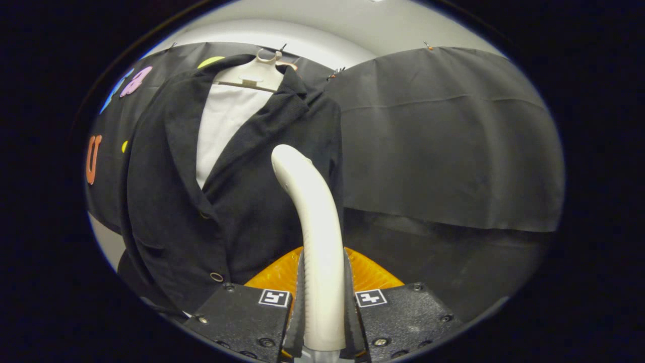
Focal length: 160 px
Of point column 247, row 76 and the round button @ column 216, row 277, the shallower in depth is the round button @ column 216, row 277.
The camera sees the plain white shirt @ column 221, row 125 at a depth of 173 millimetres.
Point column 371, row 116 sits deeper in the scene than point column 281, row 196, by 256 millimetres.
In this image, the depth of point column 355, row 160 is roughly 493 millimetres.
